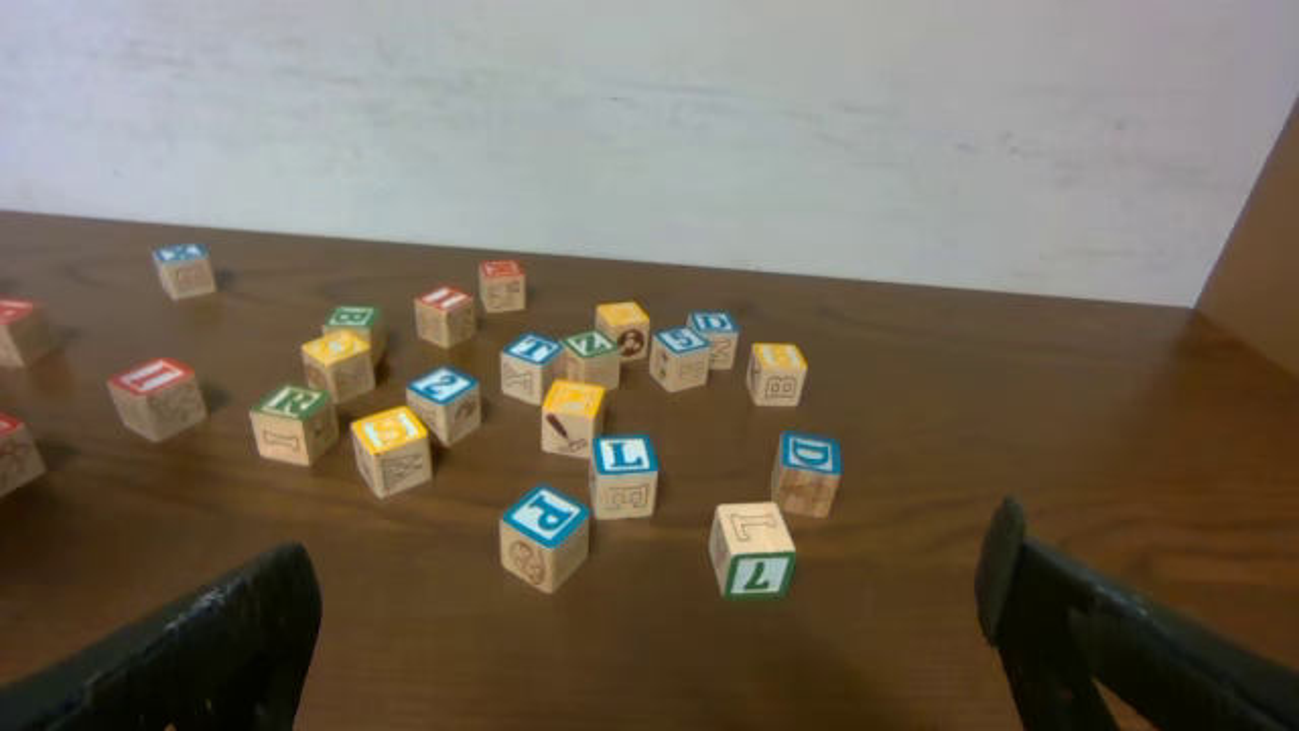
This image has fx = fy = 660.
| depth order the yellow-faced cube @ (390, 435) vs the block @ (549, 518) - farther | the yellow-faced cube |
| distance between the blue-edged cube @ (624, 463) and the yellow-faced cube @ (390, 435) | 5 inches |
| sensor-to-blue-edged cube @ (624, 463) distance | 13 inches |
